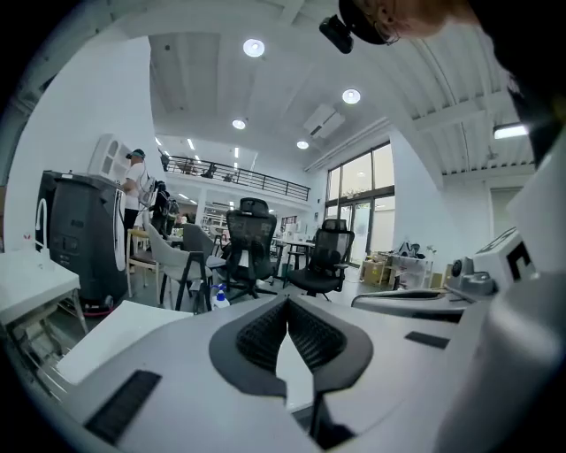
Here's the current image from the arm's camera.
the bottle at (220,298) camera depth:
41 cm
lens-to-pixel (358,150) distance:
429 cm
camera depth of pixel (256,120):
478 cm
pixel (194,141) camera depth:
501 cm
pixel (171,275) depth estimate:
78 cm
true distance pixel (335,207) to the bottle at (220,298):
565 cm
